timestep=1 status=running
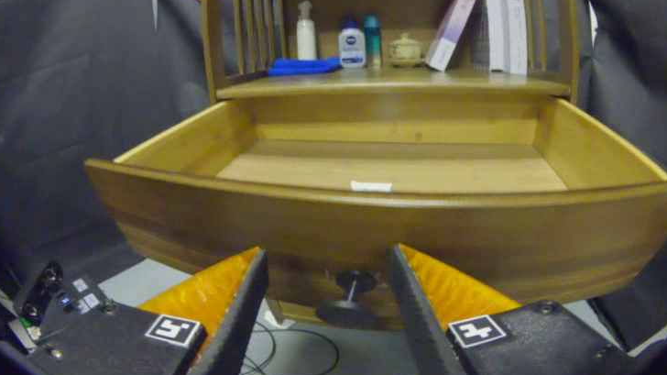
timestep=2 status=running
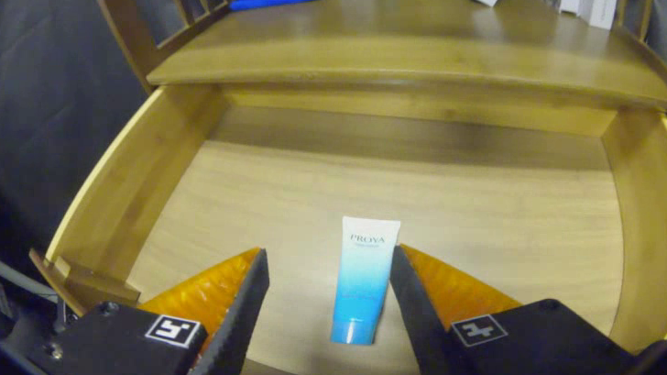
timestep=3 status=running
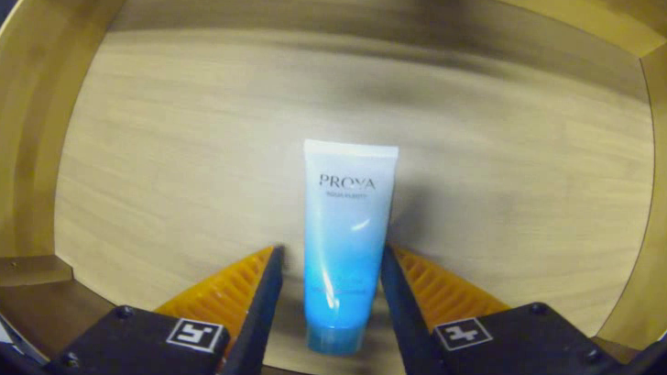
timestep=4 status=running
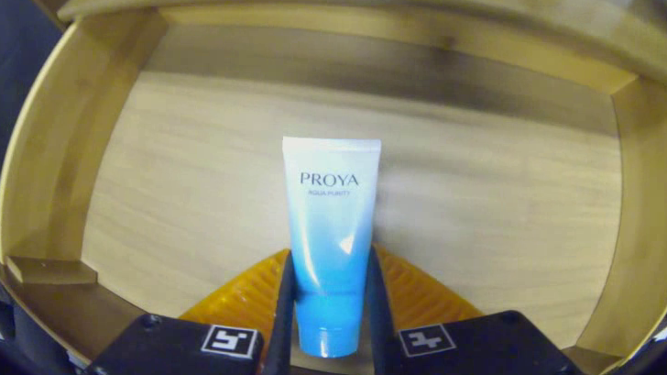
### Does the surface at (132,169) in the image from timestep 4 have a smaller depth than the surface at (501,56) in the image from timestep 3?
No.

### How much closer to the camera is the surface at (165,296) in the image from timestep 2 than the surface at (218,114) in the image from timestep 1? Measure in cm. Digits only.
30.4

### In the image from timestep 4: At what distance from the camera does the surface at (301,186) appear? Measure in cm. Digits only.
12.1

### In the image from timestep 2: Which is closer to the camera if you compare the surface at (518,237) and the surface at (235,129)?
surface at (518,237)

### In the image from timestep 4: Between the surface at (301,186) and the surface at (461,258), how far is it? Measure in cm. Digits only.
13.7

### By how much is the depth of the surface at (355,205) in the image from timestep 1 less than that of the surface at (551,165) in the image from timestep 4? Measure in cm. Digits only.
4.7

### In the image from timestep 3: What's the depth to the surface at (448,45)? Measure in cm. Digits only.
15.4

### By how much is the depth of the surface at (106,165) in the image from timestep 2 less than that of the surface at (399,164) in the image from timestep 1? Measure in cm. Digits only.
18.9

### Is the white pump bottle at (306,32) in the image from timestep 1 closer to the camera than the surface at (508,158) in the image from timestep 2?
No.

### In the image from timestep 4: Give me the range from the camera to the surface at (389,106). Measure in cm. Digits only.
21.4

